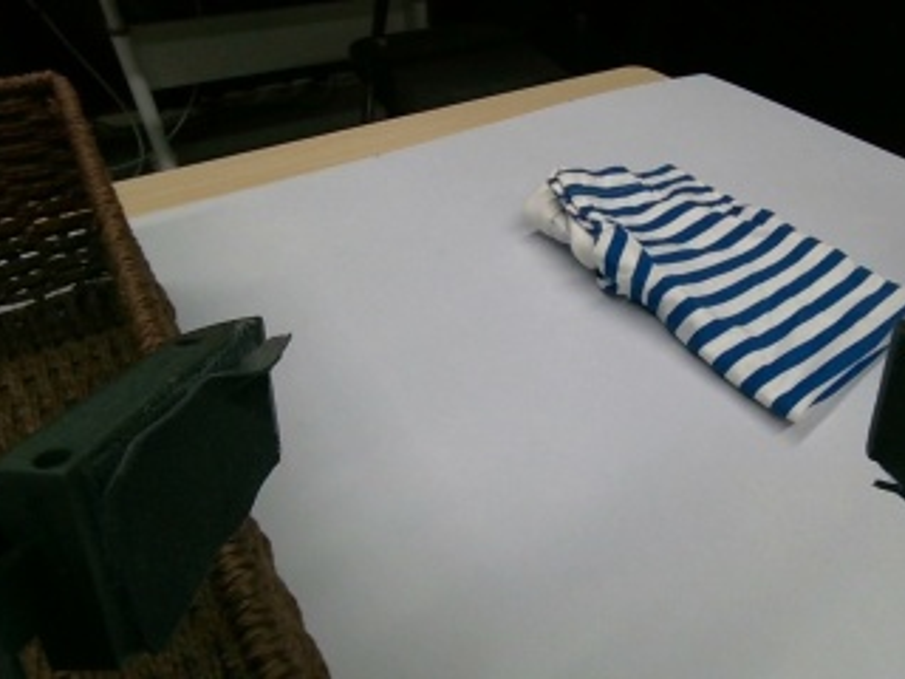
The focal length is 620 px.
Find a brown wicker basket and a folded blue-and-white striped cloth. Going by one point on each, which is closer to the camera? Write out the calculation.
Brown wicker basket: at (21, 256), depth ≈ 31.8 cm
Folded blue-and-white striped cloth: at (728, 270), depth ≈ 38.0 cm
Compare the depths: 31.8 < 38.0
Closer to the camera: brown wicker basket
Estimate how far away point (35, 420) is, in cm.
27.8
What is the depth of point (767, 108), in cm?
61.5
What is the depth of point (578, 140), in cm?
53.5
